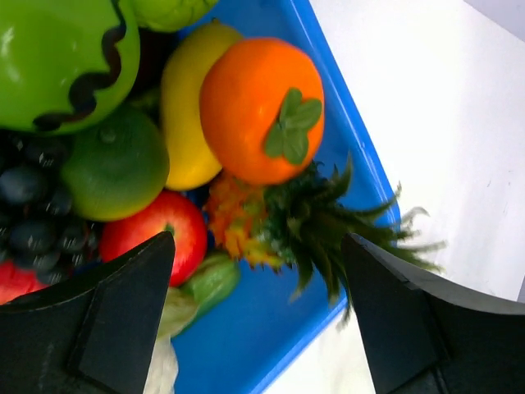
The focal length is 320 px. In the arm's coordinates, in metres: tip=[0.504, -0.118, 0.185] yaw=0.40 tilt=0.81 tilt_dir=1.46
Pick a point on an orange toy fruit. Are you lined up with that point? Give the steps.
Orange toy fruit: at (261, 92)
Spot straight below the gripper: (192, 199)
Offset right in the picture ≈ 0.011 m
Offset up in the picture ≈ 0.070 m
Picture right, in the arm's axes = (cos(yaw), sin(yaw)) = (cos(0.40), sin(0.40)) = (0.921, 0.389)
Picture up, in the arm's axes = (-sin(yaw), cos(yaw)) = (-0.389, 0.921)
Move = offset right × picture right + offset up × picture up = 0.011 × (0.921, 0.389) + 0.070 × (-0.389, 0.921) = (-0.017, 0.069) m
New position = tip + move = (0.504, -0.118) + (-0.017, 0.069) = (0.487, -0.049) m
Length of the move = √((-0.017)² + 0.069²) = 0.071 m
Lined up (within 0.02 m)? 0.071 ≥ 0.02, so no
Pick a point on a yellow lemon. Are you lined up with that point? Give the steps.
Yellow lemon: at (194, 166)
Spot straight below the gripper: (192, 199)
Offset right in the picture ≈ -0.003 m
Offset up in the picture ≈ 0.027 m
Picture right, in the arm's axes = (cos(yaw), sin(yaw)) = (cos(0.40), sin(0.40)) = (0.921, 0.389)
Picture up, in the arm's axes = (-sin(yaw), cos(yaw)) = (-0.389, 0.921)
Move = offset right × picture right + offset up × picture up = -0.003 × (0.921, 0.389) + 0.027 × (-0.389, 0.921) = (-0.013, 0.024) m
New position = tip + move = (0.504, -0.118) + (-0.013, 0.024) = (0.491, -0.094) m
Length of the move = √((-0.013)² + 0.024²) = 0.027 m
Lined up (within 0.02 m)? 0.027 ≥ 0.02, so no
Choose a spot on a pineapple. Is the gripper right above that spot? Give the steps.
Pineapple: at (292, 225)
Spot straight below the gripper: (192, 199)
Offset right in the picture ≈ 0.031 m
Offset up in the picture ≈ -0.001 m
Picture right, in the arm's axes = (cos(yaw), sin(yaw)) = (cos(0.40), sin(0.40)) = (0.921, 0.389)
Picture up, in the arm's axes = (-sin(yaw), cos(yaw)) = (-0.389, 0.921)
Move = offset right × picture right + offset up × picture up = 0.031 × (0.921, 0.389) + (-0.001) × (-0.389, 0.921) = (0.029, 0.011) m
New position = tip + move = (0.504, -0.118) + (0.029, 0.011) = (0.533, -0.107) m
Length of the move = √(0.029² + 0.011²) = 0.031 m
Lined up (within 0.02 m)? 0.031 ≥ 0.02, so no
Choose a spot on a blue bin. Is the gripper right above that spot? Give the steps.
Blue bin: at (243, 344)
Spot straight below the gripper: (192, 199)
Offset right in the picture ≈ 0.027 m
Offset up in the picture ≈ -0.111 m
Picture right, in the arm's axes = (cos(yaw), sin(yaw)) = (cos(0.40), sin(0.40)) = (0.921, 0.389)
Picture up, in the arm's axes = (-sin(yaw), cos(yaw)) = (-0.389, 0.921)
Move = offset right × picture right + offset up × picture up = 0.027 × (0.921, 0.389) + (-0.111) × (-0.389, 0.921) = (0.068, -0.092) m
New position = tip + move = (0.504, -0.118) + (0.068, -0.092) = (0.572, -0.210) m
Length of the move = √(0.068² + (-0.092)²) = 0.114 m
Lined up (within 0.02 m)? 0.114 ≥ 0.02, so no
